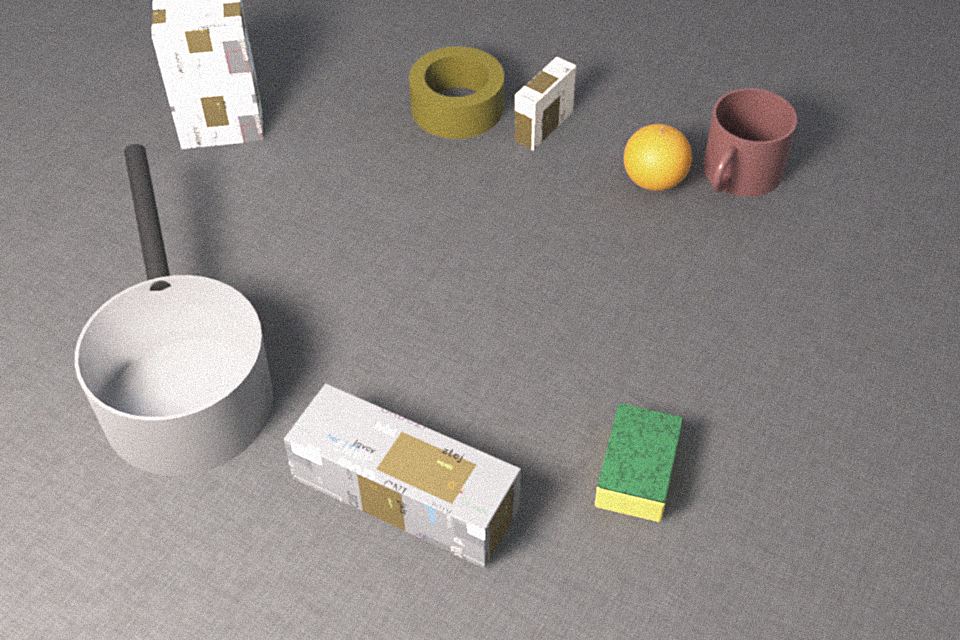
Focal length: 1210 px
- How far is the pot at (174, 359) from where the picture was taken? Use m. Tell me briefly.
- Somewhere near 1.22 m.
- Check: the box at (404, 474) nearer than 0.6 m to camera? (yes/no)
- no
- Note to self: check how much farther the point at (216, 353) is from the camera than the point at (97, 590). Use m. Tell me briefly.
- 0.16 m, approximately.
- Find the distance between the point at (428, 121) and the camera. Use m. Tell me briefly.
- Depth: 1.43 m.
